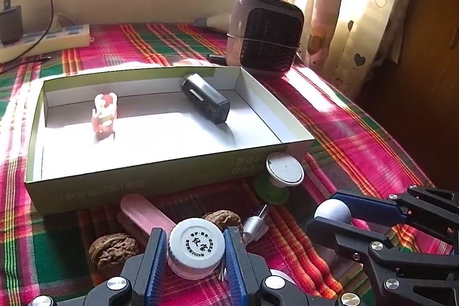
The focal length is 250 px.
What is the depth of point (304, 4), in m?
0.484
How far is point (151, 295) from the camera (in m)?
0.075
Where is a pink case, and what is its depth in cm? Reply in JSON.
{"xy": [145, 218], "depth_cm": 15.0}
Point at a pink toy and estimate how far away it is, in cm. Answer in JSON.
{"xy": [104, 113], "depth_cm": 22.1}
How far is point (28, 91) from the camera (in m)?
0.261
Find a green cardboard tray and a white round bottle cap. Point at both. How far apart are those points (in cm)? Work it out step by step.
Green cardboard tray: at (129, 179), depth ~ 16.3 cm
White round bottle cap: at (196, 247), depth ~ 11.2 cm
Difference across the image ~ 5.3 cm
Depth difference = 16.3 - 11.2 = 5.1 cm
Total distance = sqrt(difference across the image**2 + depth difference**2) = sqrt(5.3**2 + 5.1**2) = 7.4 cm
